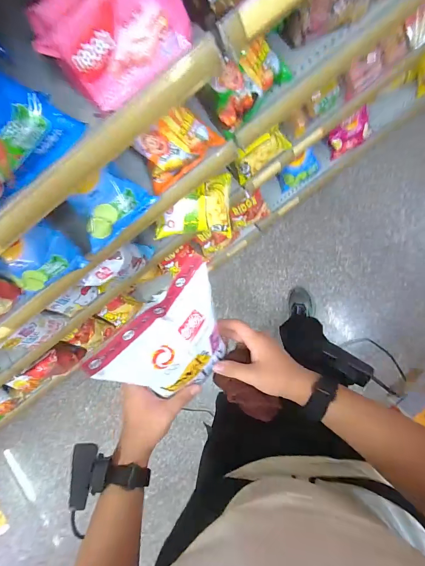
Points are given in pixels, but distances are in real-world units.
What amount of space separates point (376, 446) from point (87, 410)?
55.51 inches

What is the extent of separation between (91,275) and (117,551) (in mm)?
526

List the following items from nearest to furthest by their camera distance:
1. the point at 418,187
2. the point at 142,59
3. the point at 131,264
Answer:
the point at 142,59
the point at 131,264
the point at 418,187

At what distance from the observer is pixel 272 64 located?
51.3cm

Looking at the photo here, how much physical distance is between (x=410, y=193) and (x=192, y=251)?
891mm

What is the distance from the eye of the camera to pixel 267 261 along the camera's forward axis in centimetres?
131.2

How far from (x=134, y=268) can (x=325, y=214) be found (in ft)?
2.84

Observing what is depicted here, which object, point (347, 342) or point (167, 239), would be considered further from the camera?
point (347, 342)

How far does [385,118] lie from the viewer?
1098 millimetres

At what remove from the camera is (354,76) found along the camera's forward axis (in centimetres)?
76.2

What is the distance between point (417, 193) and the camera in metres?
1.20

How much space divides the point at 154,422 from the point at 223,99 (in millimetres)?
524

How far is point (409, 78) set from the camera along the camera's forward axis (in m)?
1.01

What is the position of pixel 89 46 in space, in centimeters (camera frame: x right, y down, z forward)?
(-12.3, -23.6, 30.2)

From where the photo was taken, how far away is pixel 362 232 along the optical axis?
1.25 meters

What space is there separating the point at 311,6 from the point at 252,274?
0.93m

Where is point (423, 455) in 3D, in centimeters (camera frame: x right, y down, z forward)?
(22.7, 18.6, 32.8)

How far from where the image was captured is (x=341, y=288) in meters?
1.27

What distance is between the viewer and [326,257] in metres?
1.27

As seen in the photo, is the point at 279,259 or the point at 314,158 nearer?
the point at 314,158

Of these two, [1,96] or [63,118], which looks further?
[63,118]

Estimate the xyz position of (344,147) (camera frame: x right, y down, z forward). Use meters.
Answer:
(0.468, -0.481, 1.079)

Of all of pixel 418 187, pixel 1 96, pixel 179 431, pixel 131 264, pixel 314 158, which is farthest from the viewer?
pixel 179 431
